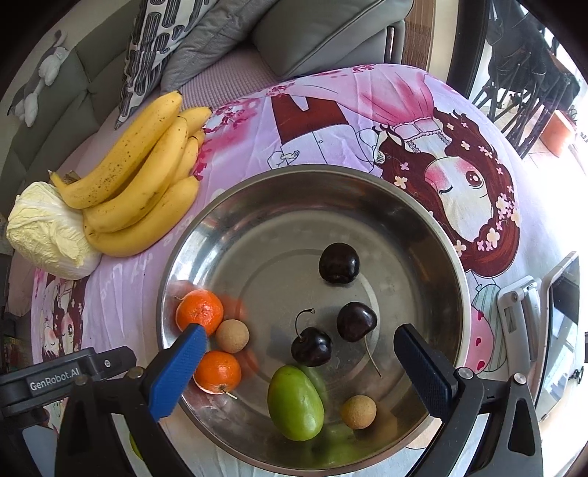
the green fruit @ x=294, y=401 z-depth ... 12.3 cm
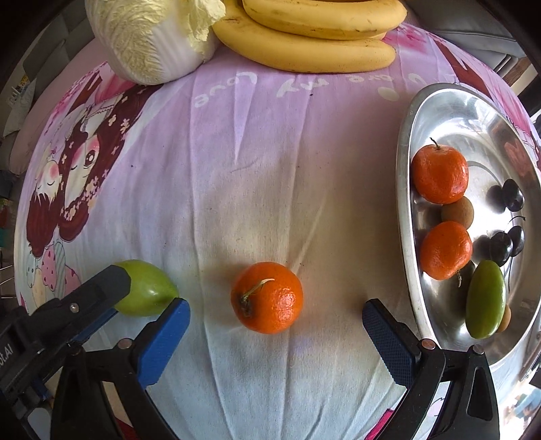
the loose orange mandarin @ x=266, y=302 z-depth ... 9.1 cm
